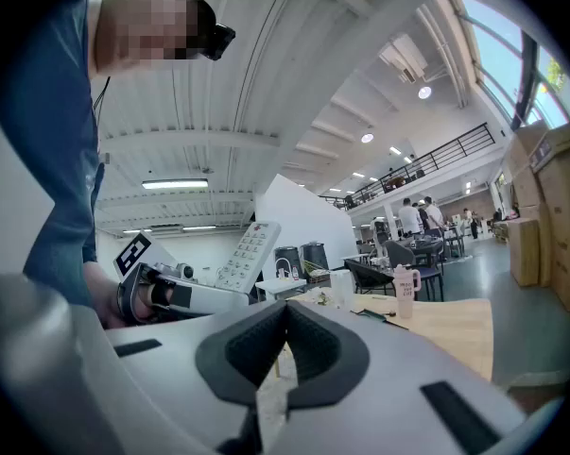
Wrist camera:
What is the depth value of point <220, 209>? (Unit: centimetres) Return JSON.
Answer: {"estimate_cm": 417.6}
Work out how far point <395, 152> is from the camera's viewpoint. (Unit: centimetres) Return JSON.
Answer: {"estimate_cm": 443.7}
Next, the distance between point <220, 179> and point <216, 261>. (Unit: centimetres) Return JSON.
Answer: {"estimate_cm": 309.3}
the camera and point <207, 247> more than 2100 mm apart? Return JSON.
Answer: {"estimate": true}
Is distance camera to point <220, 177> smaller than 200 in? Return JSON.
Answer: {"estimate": true}
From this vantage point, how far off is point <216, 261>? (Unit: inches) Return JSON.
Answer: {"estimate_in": 184.4}
